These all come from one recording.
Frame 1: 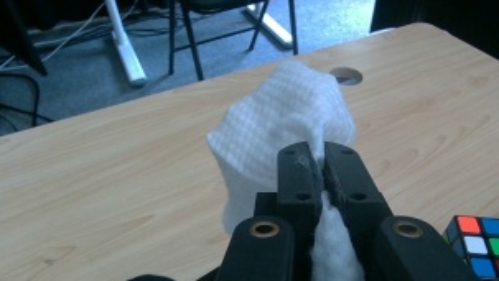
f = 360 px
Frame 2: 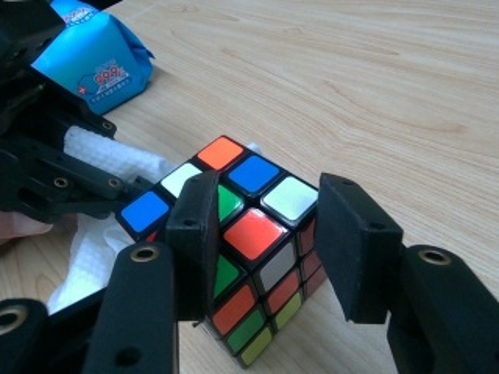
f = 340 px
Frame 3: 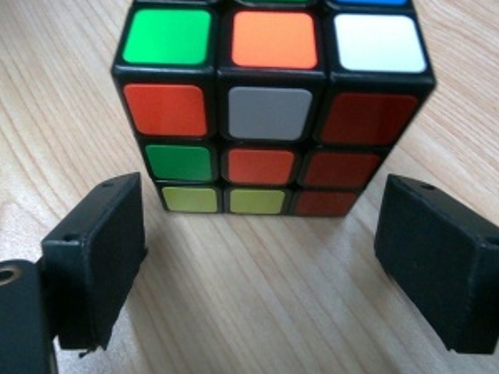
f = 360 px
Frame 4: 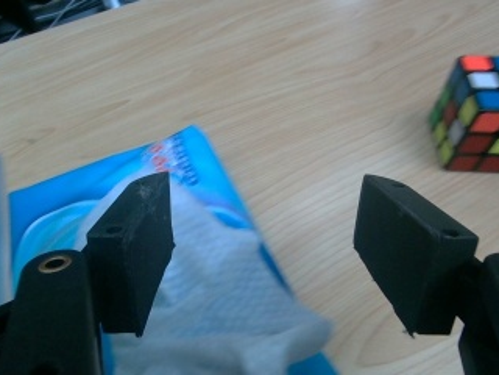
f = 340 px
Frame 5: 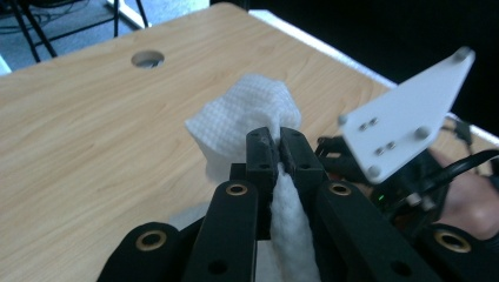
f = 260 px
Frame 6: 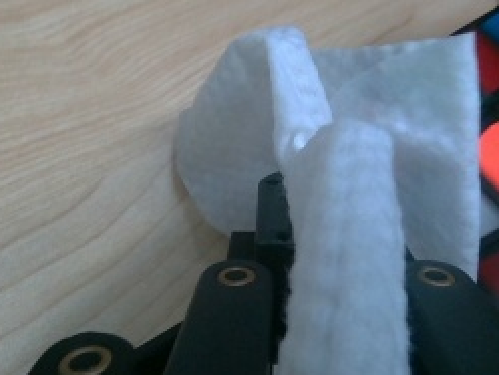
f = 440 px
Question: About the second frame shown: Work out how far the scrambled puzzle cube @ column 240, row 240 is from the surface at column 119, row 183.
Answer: My estimate is 8.1 centimeters.

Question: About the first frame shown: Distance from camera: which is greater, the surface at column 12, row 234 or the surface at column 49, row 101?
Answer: The surface at column 49, row 101, it's more distant.

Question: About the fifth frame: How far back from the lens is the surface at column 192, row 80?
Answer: About 37.4 centimeters.

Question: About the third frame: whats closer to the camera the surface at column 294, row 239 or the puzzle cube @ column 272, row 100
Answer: It's the puzzle cube @ column 272, row 100.

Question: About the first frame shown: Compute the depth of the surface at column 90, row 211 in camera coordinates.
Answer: Close to 35.9 centimeters.

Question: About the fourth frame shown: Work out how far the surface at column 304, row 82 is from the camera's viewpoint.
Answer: It's roughly 31.7 centimeters from the lens.

